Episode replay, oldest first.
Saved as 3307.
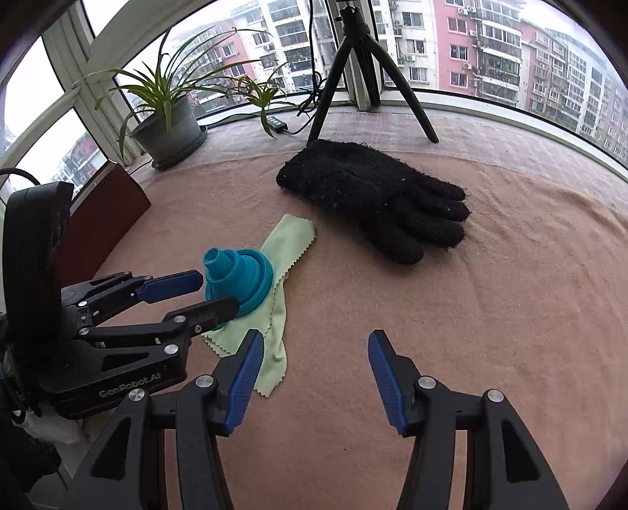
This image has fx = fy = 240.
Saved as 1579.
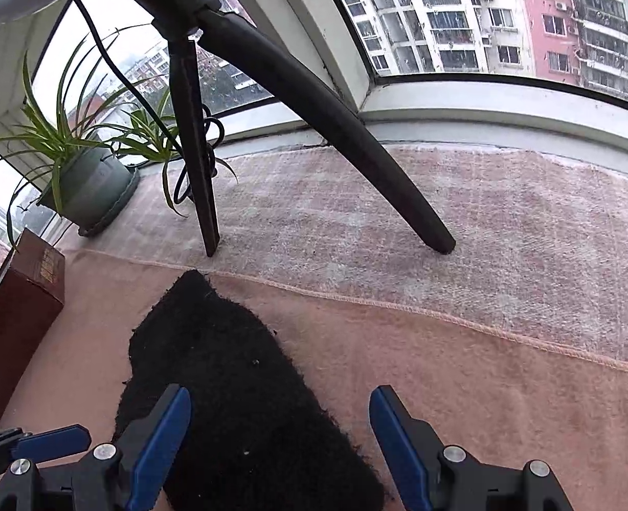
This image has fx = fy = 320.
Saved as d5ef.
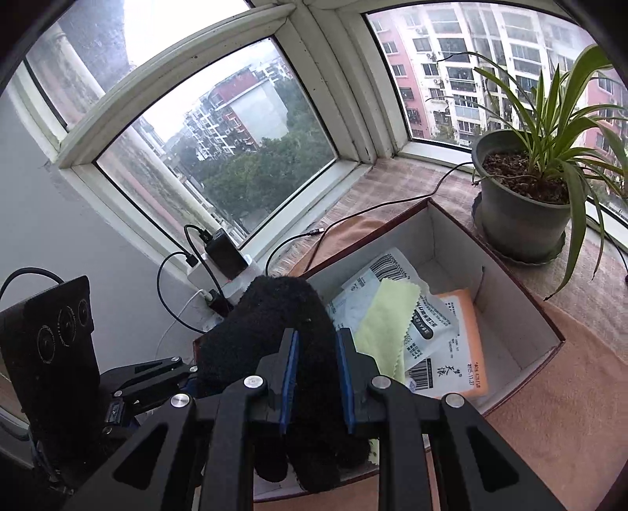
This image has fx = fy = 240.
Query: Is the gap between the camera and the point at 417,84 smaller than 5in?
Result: nope
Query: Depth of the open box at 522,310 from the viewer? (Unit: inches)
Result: 5.7in
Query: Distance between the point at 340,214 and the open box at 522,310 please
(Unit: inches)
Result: 13.1in
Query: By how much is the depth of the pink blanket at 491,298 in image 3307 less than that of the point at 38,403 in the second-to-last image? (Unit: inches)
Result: 3.6in
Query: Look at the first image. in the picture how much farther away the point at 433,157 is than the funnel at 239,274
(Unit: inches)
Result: 2.5in
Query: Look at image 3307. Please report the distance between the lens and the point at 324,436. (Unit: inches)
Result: 5.0in
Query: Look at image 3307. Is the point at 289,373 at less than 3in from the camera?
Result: nope
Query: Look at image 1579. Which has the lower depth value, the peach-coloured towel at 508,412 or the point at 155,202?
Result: the peach-coloured towel at 508,412
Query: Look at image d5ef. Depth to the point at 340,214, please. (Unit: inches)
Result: 16.6in
